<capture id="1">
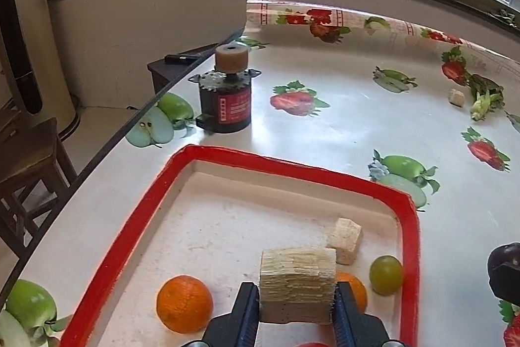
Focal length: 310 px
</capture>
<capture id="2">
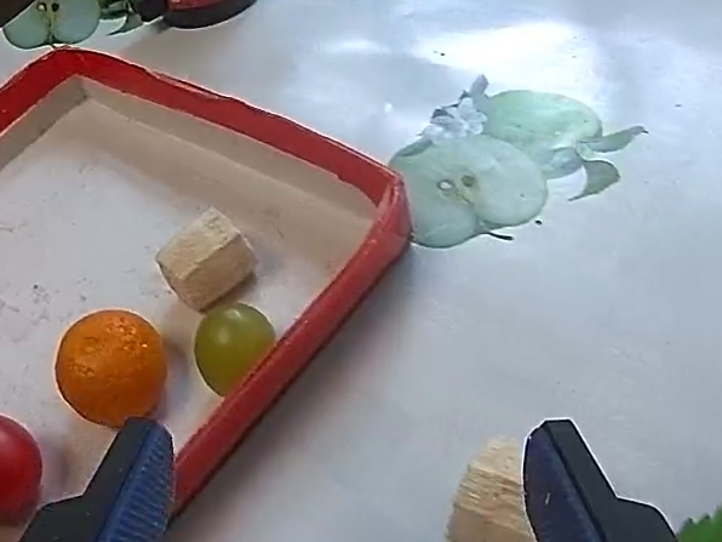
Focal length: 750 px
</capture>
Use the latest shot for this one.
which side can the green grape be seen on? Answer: left
